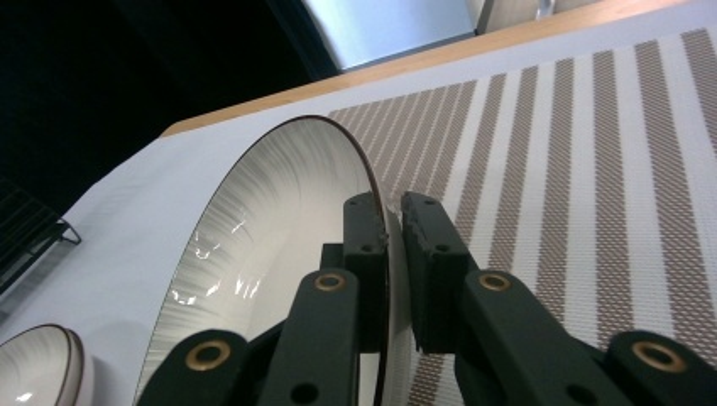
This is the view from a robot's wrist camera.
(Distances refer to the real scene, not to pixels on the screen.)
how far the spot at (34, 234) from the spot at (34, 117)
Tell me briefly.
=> It comes to 871 mm.
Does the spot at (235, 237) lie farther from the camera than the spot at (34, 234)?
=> No.
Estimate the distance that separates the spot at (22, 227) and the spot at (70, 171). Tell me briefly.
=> Around 853 mm, point to point.
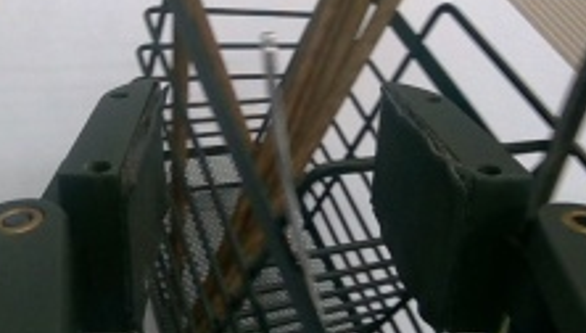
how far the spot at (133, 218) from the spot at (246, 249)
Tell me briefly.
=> It comes to 113 mm.
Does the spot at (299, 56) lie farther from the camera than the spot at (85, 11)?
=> No.
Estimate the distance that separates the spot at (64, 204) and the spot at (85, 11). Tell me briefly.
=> Around 301 mm, point to point.
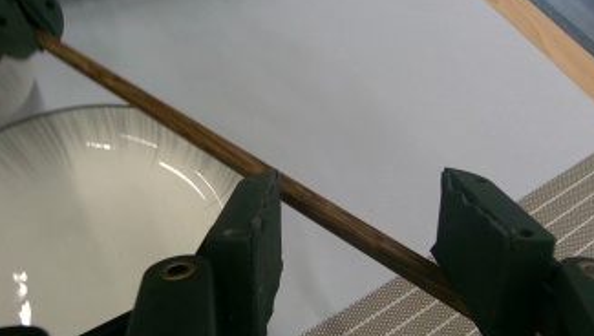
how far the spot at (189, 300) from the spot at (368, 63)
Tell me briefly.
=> It comes to 305 mm.
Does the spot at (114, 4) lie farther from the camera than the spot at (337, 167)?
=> Yes.
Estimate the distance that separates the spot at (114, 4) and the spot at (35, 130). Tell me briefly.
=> Around 160 mm, point to point.
